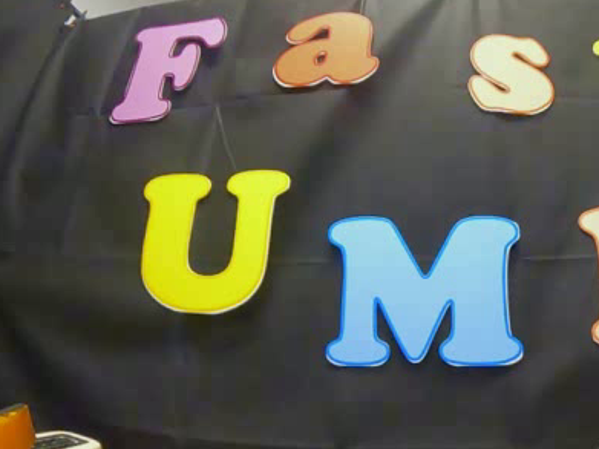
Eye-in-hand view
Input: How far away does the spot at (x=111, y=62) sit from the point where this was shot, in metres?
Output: 1.203m
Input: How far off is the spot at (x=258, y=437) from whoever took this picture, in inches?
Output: 32.8in
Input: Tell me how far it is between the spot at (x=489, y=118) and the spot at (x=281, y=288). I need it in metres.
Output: 0.545m
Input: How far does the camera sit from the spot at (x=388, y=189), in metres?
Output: 0.902m
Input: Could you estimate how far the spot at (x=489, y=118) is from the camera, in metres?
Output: 0.897m
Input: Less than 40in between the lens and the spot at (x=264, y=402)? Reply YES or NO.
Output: YES
